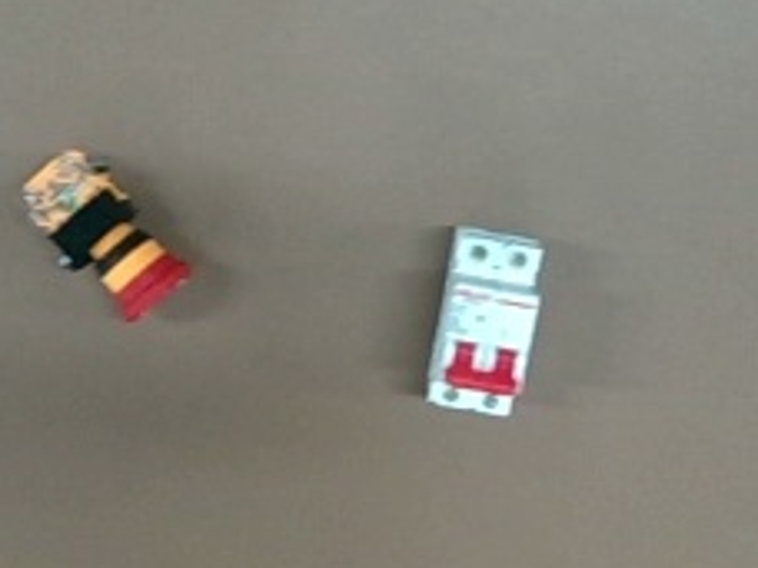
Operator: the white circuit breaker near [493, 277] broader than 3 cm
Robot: Yes.
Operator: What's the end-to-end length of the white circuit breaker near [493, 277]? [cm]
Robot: 7.7 cm.
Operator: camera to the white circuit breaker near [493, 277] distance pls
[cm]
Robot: 55.3 cm.
